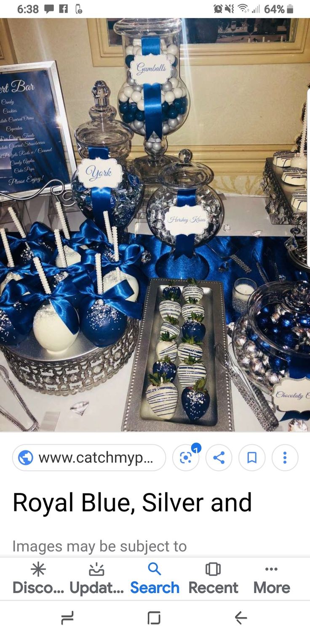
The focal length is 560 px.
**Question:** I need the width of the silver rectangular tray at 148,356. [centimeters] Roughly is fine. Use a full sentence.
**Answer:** The true width of the silver rectangular tray at 148,356 is 14 cm.

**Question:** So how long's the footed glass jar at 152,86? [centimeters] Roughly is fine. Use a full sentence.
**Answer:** The physical length of the footed glass jar at 152,86 comes to roughly 31 cm.

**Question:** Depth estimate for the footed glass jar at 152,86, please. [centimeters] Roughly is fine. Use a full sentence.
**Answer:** From the lens, the footed glass jar at 152,86 is about 102 cm away.

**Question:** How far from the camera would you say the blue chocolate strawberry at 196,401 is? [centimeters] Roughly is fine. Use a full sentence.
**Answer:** The z-distance from the camera to the blue chocolate strawberry at 196,401 is 77 cm.

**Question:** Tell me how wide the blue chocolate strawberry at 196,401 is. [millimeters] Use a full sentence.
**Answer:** Side to side, the width of the blue chocolate strawberry at 196,401 is about 40 mm.

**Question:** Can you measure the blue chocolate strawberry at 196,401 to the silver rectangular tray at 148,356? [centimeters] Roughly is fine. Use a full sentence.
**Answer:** The direct distance between the blue chocolate strawberry at 196,401 and the silver rectangular tray at 148,356 works out to 12 cm.

